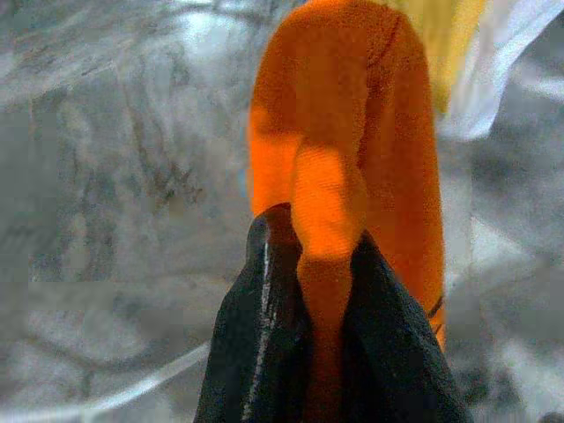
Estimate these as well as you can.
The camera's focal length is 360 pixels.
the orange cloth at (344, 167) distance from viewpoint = 7 cm.
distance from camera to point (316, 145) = 7 cm.
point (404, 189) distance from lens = 11 cm.
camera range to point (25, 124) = 109 cm.
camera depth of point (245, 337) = 6 cm.
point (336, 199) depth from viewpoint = 6 cm.
